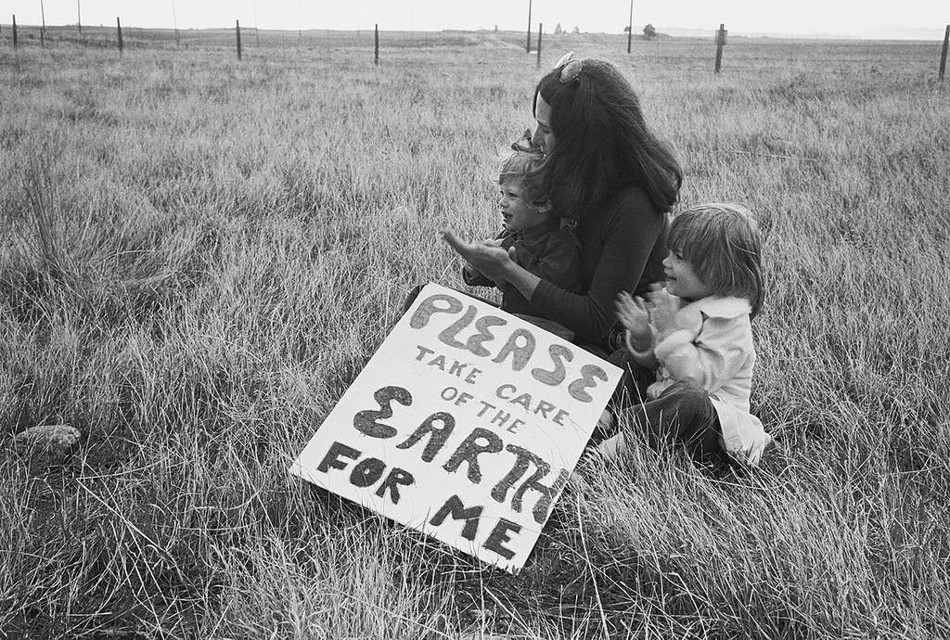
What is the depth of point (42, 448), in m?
2.205
